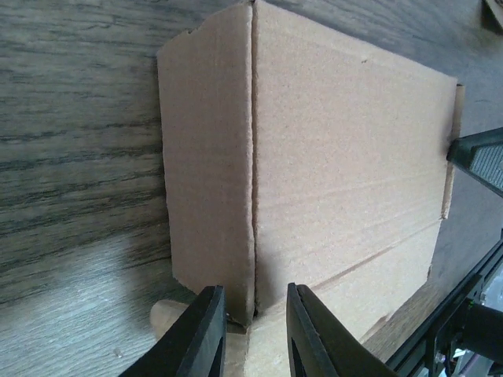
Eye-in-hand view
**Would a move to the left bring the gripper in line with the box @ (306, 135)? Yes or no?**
no

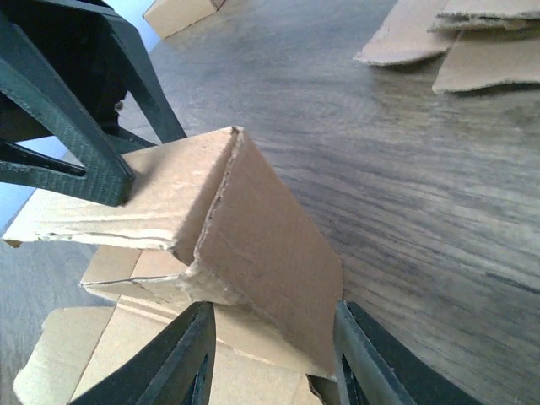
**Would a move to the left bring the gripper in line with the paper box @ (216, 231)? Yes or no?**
yes

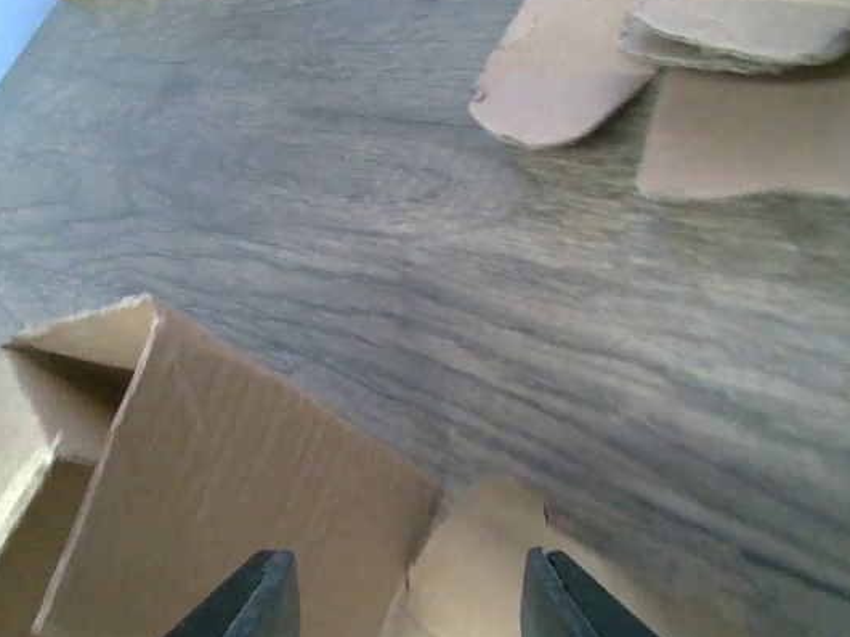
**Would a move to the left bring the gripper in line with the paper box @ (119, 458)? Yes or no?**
yes

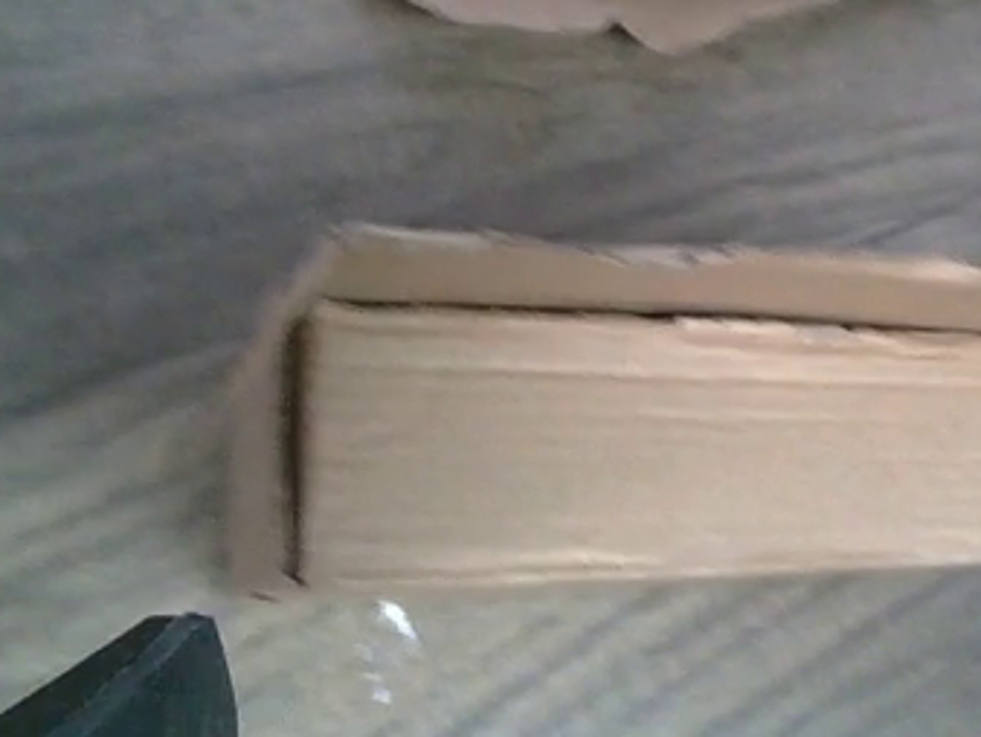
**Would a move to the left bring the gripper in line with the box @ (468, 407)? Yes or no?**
yes

